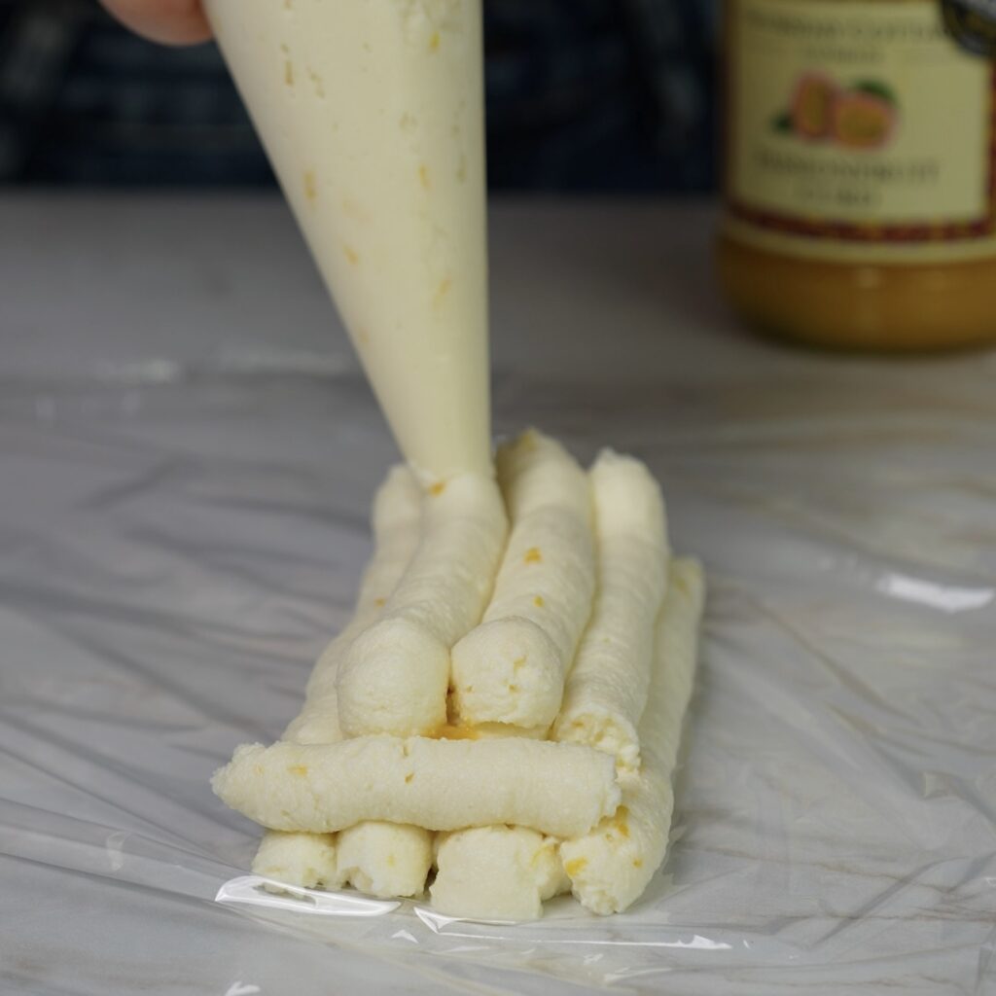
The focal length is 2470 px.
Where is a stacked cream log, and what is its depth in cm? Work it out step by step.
Pixel: (492, 698)
Edge pixels: (361, 889), (648, 471)
Size in the image = sqrt((648 - 361)^2 + (889 - 471)^2) = 507 px
Physical size ≈ 10.5 cm
Depth = focal length * physical size / size in the image = 2470 * 10.5 / 507 = 51.2 cm
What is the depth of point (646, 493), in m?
0.601
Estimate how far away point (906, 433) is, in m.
0.731
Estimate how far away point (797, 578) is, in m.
0.640
